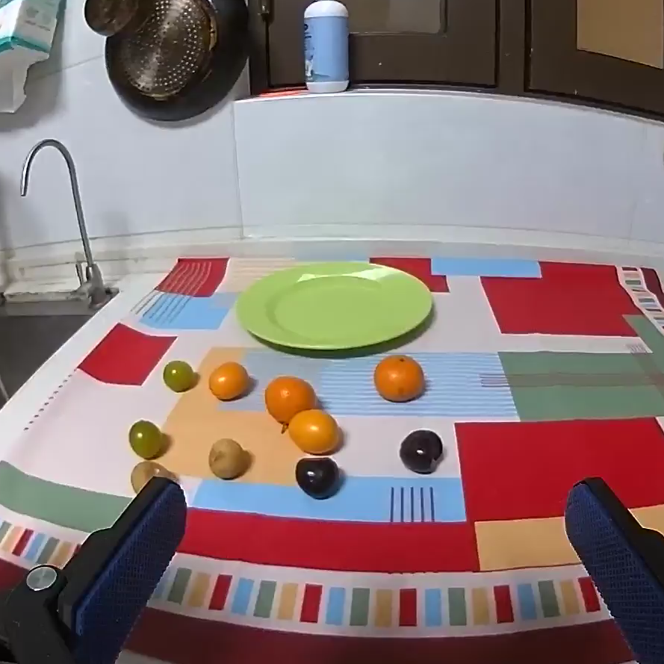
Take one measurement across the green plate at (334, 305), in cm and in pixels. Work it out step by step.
Real span ≈ 22.0 cm
Opposite edges: (236, 306), (431, 306)
Span in the image = 431 − 236 = 195 px
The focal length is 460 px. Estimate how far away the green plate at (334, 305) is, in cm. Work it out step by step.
Distance from the camera = focal length × real span / span in the image = 460 × 22.0 / 195 = 51.9 cm
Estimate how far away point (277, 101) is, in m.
0.552
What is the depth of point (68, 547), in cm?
23.9
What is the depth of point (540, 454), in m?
0.331
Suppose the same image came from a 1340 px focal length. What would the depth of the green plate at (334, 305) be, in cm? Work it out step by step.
Distance from the camera = focal length × real span / span in the image = 1340 × 22.0 / 195 = 151.2 cm
